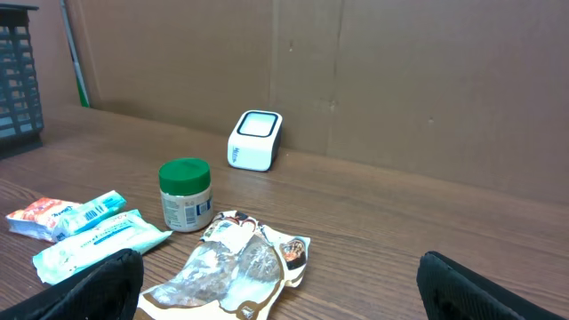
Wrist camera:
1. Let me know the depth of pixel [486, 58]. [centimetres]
46.9 cm
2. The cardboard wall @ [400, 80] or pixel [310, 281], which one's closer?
pixel [310, 281]
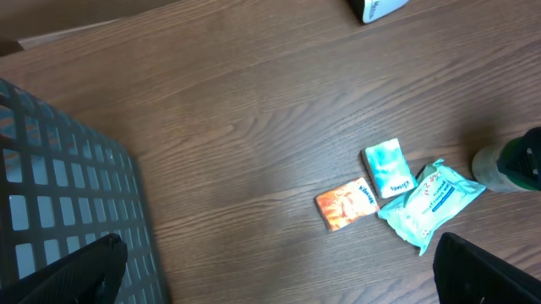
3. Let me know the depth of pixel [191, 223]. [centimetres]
42.3 cm
